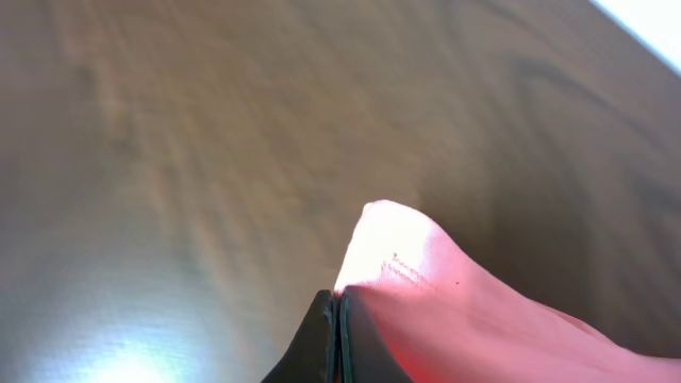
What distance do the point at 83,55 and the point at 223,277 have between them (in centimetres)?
17.3

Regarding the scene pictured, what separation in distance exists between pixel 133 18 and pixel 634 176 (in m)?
0.34

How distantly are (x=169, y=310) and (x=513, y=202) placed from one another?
19.5 centimetres

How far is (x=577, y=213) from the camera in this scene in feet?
0.66

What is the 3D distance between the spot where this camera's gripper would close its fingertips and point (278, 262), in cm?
9.2

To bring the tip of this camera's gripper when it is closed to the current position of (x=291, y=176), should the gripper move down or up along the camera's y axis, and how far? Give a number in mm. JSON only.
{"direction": "up", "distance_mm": 43}

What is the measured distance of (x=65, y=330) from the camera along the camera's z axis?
0.537 feet

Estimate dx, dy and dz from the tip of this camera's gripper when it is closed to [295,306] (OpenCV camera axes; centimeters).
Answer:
(-2.1, 2.4, 7.9)

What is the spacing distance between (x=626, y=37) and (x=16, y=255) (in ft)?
1.35

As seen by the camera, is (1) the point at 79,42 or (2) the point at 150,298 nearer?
(2) the point at 150,298

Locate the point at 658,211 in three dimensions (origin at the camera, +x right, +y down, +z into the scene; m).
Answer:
(0.191, 0.013, 0.204)

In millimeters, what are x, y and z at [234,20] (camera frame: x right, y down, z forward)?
(-71, -117, 236)

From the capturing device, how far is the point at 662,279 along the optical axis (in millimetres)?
190

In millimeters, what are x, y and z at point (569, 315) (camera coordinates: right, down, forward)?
(122, 66, 179)

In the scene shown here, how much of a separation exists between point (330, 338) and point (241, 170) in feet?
0.48

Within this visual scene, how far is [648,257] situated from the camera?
0.19 meters

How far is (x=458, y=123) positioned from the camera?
0.22 m

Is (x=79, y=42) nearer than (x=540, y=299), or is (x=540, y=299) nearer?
(x=540, y=299)

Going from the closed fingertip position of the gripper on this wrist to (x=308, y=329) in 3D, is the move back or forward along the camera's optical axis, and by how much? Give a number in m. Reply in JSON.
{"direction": "back", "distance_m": 0.025}

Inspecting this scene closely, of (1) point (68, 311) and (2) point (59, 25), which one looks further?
(2) point (59, 25)

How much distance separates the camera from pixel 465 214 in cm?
19.6

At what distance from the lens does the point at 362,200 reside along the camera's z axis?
0.642 feet

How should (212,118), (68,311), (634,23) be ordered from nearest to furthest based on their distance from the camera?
(68,311)
(212,118)
(634,23)

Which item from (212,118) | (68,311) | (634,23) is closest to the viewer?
(68,311)

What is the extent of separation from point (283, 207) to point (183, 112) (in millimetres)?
87

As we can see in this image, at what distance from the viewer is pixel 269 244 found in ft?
0.60

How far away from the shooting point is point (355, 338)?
2.60 inches
